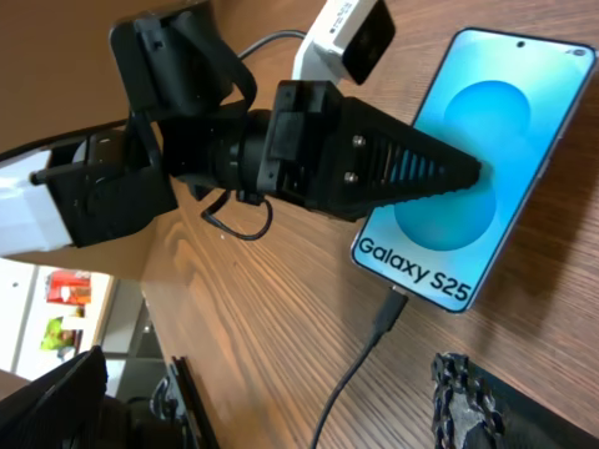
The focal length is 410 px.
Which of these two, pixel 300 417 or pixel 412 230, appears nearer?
pixel 412 230

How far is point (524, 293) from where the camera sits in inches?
8.66

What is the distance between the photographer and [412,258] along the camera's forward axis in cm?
22.4

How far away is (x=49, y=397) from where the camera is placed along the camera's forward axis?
0.223 feet

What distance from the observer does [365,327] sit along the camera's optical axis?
31.0cm

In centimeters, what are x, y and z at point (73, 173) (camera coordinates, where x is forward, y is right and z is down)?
(23.7, -13.8, -3.1)

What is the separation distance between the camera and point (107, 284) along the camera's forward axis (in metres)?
1.977

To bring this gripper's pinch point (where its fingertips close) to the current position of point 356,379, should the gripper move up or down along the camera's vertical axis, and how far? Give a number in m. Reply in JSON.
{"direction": "down", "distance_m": 0.082}

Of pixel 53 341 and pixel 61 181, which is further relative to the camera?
pixel 53 341

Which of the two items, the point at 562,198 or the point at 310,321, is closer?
the point at 562,198

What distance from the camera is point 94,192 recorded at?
246 mm

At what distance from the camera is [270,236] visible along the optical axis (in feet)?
1.515

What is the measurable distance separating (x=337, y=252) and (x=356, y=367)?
97 millimetres

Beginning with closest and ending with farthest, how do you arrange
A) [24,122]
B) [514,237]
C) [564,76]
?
1. [564,76]
2. [514,237]
3. [24,122]

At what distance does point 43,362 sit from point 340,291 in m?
2.542

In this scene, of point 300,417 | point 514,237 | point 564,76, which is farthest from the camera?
point 300,417

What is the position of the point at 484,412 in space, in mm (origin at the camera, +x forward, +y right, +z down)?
(76, 34, 35)

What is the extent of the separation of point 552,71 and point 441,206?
3.18 inches

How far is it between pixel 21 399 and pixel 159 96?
0.674 ft

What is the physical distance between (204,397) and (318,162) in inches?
16.33

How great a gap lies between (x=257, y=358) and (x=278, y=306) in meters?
0.064

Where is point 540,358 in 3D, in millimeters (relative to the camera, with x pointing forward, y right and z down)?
(208, 119, 67)

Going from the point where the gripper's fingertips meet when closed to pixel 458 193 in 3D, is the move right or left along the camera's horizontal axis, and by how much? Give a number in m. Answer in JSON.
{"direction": "right", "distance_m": 0.090}

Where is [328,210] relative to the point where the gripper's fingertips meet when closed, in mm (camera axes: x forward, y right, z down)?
(134, 23, -43)

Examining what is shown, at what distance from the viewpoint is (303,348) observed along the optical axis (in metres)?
0.366

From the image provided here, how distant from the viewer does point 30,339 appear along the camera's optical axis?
2177 mm

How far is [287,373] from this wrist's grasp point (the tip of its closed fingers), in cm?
30.5
